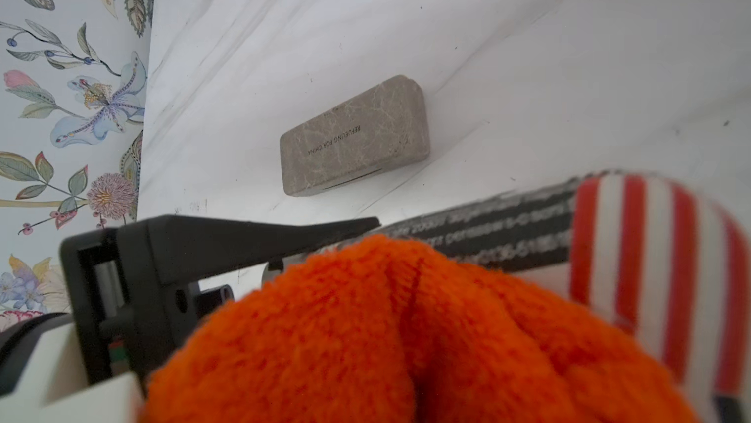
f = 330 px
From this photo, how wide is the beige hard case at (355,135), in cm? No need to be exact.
approx. 7 cm
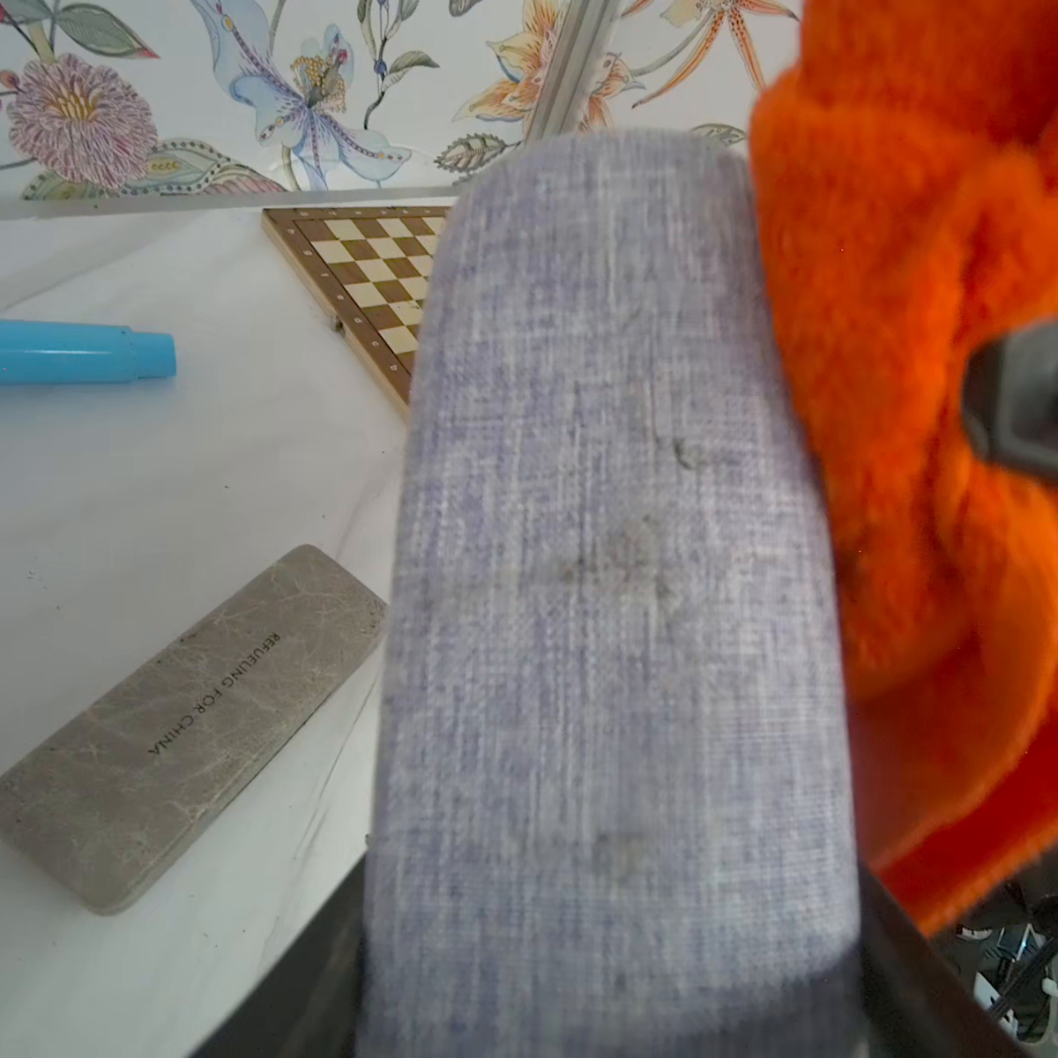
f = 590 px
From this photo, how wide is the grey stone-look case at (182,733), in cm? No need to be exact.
approx. 7 cm
